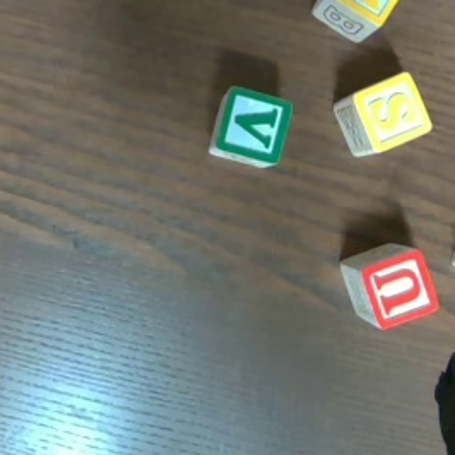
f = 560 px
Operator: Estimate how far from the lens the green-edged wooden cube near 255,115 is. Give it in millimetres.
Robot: 257 millimetres
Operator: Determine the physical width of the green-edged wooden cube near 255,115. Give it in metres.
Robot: 0.032 metres
